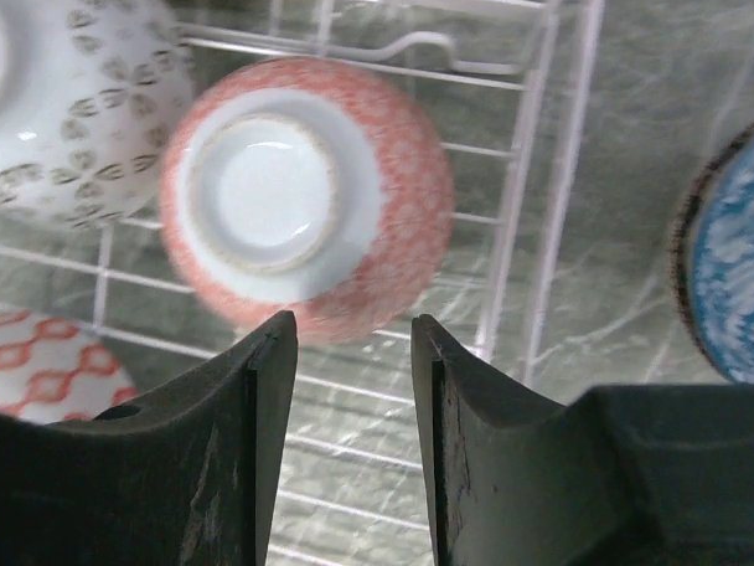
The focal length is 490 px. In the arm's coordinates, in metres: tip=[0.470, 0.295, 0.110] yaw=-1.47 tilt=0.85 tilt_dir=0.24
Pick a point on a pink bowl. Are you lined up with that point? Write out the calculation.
Pink bowl: pixel (339, 304)
Going straight down, the gripper lands at: (368, 313)
Error right in the picture ≈ -0.009 m
Error up in the picture ≈ 0.003 m
Picture right, in the arm's axes = (cos(yaw), sin(yaw)) = (cos(-1.47), sin(-1.47)) = (0.101, -0.995)
Picture up, in the arm's axes = (-sin(yaw), cos(yaw)) = (0.995, 0.101)
Move = error right × picture right + error up × picture up = -0.009 × (0.101, -0.995) + 0.003 × (0.995, 0.101) = (0.002, 0.009) m
Goal = tip + move = (0.470, 0.295) + (0.002, 0.009) = (0.472, 0.304) m
Length of the move = √(0.002² + 0.009²) = 0.009 m
Lined up (within 0.02 m)? 0.009 < 0.02, so yes
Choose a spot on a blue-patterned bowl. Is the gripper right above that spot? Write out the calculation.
Blue-patterned bowl: pixel (705, 224)
Going straight down, the gripper lands at: (368, 313)
Error right in the picture ≈ 0.110 m
Error up in the picture ≈ 0.030 m
Picture right, in the arm's axes = (cos(yaw), sin(yaw)) = (cos(-1.47), sin(-1.47)) = (0.101, -0.995)
Picture up, in the arm's axes = (-sin(yaw), cos(yaw)) = (0.995, 0.101)
Move = error right × picture right + error up × picture up = 0.110 × (0.101, -0.995) + 0.030 × (0.995, 0.101) = (0.041, -0.106) m
Goal = tip + move = (0.470, 0.295) + (0.041, -0.106) = (0.511, 0.189) m
Length of the move = √(0.041² + (-0.106)²) = 0.114 m
Lined up (within 0.02 m)? 0.114 ≥ 0.02, so no
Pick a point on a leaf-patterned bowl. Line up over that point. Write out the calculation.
Leaf-patterned bowl: pixel (79, 85)
Going straight down, the gripper lands at: (368, 313)
Error right in the picture ≈ -0.100 m
Error up in the picture ≈ 0.077 m
Picture right, in the arm's axes = (cos(yaw), sin(yaw)) = (cos(-1.47), sin(-1.47)) = (0.101, -0.995)
Picture up, in the arm's axes = (-sin(yaw), cos(yaw)) = (0.995, 0.101)
Move = error right × picture right + error up × picture up = -0.100 × (0.101, -0.995) + 0.077 × (0.995, 0.101) = (0.067, 0.107) m
Goal = tip + move = (0.470, 0.295) + (0.067, 0.107) = (0.537, 0.402) m
Length of the move = √(0.067² + 0.107²) = 0.126 m
Lined up already (within 0.02 m)? 0.126 ≥ 0.02, so no
